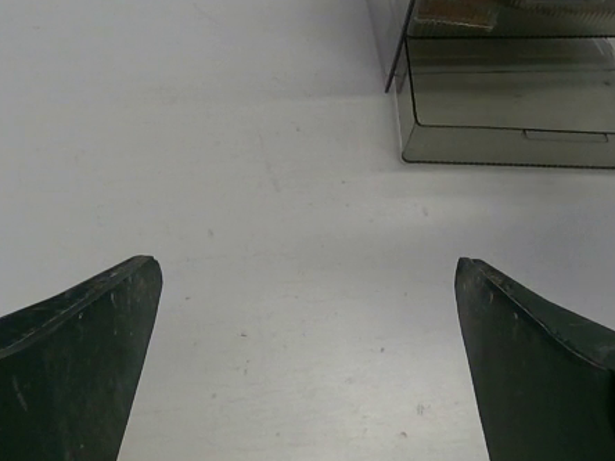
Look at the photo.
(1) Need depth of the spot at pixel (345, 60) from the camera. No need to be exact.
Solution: 20 inches
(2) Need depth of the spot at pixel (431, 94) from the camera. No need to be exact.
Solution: 19 inches
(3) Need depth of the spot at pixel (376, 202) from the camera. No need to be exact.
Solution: 17 inches
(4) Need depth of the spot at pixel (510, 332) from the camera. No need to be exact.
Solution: 4 inches
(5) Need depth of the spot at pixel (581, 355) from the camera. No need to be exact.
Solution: 3 inches
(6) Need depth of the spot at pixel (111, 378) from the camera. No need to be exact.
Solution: 5 inches
